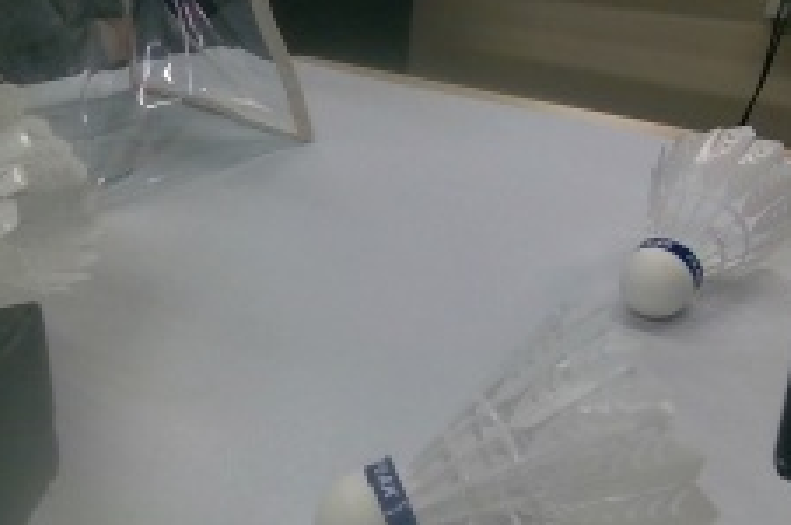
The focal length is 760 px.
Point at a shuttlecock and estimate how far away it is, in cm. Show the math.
Pixel: (729, 194)
Edge pixels: (666, 151), (738, 275)
Size in pixels = √((738 - 666)² + (275 - 151)²) = 143 px
True size ≈ 5.7 cm
Distance from the camera = focal length × true size / size in pixels = 760 × 5.7 / 143 = 30.3 cm
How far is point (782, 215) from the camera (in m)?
0.283
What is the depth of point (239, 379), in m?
0.250
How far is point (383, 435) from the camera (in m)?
0.223
